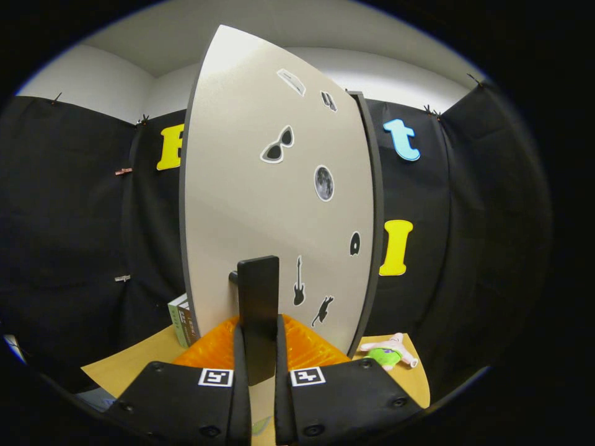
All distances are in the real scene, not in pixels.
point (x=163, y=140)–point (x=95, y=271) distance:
0.811 m
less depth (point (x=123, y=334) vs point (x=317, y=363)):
point (x=317, y=363)
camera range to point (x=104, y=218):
0.609 m
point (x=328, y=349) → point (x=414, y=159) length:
1.004 m
